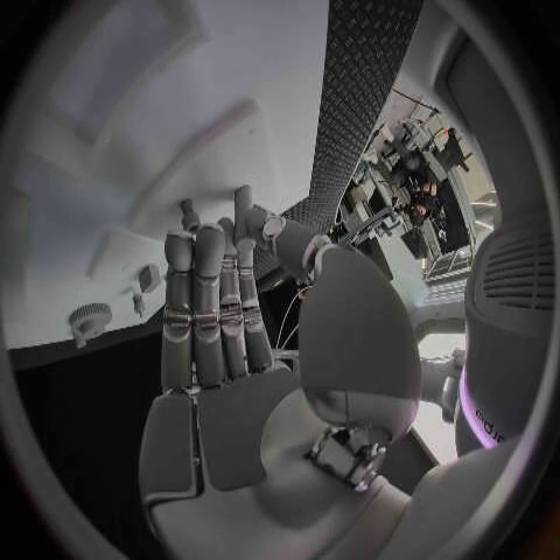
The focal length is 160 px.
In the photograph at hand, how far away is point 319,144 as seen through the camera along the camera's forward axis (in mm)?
136

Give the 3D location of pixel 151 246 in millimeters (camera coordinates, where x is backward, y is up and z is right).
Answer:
(-115, 23, -116)

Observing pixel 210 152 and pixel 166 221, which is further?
pixel 166 221

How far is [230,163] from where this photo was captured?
0.319 ft

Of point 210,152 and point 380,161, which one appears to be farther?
point 380,161

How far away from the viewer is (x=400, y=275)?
256.1 cm

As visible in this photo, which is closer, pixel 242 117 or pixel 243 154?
pixel 242 117

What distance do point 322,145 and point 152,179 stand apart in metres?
0.16

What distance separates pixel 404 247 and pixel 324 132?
134.68 inches

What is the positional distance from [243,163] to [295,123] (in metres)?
0.05

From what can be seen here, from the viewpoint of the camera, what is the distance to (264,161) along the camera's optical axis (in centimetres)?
11.6

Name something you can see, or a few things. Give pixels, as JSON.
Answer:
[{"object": "gear", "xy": [88, 319]}]

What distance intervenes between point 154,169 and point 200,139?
0.104ft

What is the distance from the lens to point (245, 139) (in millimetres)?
87

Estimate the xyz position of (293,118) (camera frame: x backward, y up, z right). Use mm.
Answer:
(-93, 95, 12)

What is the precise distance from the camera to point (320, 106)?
3.71 inches

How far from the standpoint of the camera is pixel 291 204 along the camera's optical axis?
22.2cm

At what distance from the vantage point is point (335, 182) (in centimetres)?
23.9
